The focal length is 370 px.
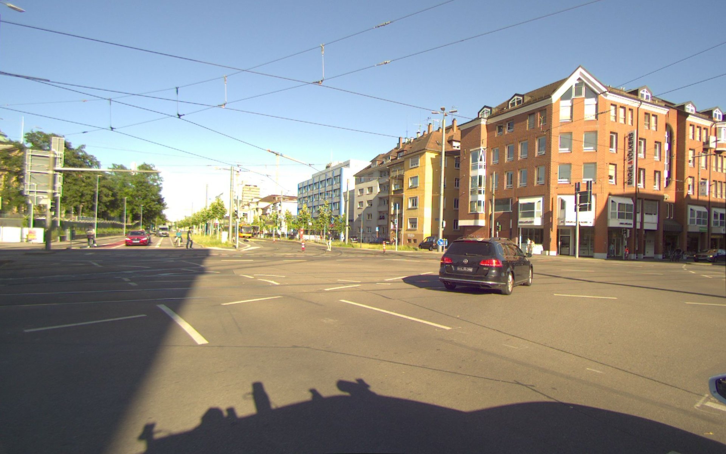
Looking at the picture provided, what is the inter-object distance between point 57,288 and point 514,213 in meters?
44.7

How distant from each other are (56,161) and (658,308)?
31.7 metres

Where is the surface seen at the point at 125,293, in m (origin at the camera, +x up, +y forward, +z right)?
(-1.28, 7.70, -4.98)

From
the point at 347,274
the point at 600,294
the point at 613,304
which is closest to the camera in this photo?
the point at 613,304

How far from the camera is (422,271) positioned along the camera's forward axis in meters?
15.1

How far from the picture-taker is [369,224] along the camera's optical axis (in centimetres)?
7930

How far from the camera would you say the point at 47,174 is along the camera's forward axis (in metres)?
23.9

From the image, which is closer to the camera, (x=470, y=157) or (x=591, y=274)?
(x=591, y=274)

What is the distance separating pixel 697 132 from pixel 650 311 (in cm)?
5493

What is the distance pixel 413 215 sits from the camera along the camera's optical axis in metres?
61.1

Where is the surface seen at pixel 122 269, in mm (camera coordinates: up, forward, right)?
(-1217, 11797, -7702)

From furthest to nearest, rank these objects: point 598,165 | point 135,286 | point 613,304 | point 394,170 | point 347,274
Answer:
1. point 394,170
2. point 598,165
3. point 347,274
4. point 135,286
5. point 613,304

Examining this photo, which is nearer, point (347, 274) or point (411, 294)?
point (411, 294)

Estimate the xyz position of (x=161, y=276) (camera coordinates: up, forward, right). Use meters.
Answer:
(-1.29, 10.74, -5.89)

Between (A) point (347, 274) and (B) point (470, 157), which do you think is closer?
(A) point (347, 274)

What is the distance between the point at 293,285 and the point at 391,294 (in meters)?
2.66

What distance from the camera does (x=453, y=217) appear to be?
6190 cm

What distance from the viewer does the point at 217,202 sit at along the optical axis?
48480 mm

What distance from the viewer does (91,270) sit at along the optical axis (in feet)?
37.6

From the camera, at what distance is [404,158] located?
6400cm

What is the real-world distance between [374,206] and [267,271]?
65.2 meters

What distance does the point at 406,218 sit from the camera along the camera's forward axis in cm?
6266

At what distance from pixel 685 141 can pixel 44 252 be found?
62.4m
